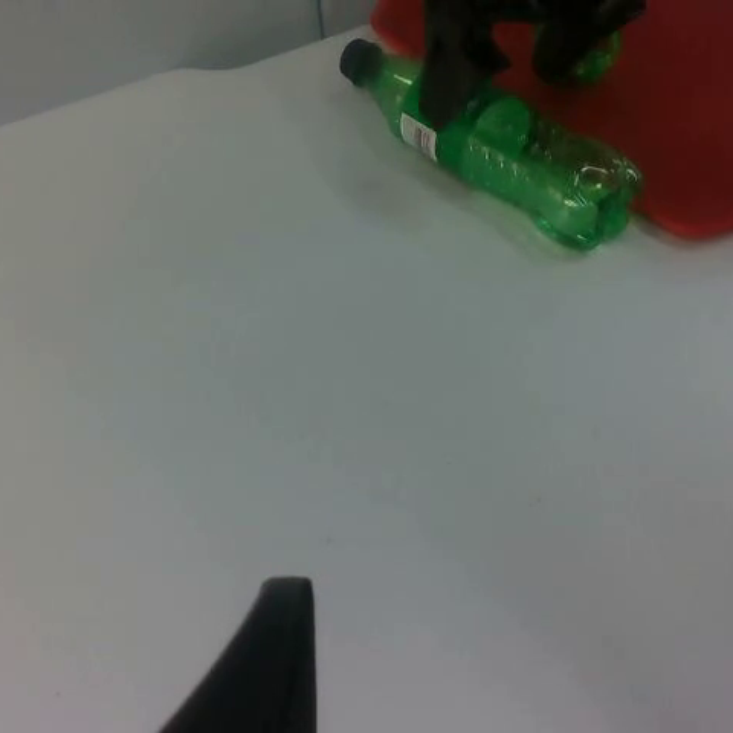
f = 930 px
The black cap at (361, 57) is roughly 30mm across.
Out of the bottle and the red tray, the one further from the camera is the red tray.
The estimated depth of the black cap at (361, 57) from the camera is 661mm.
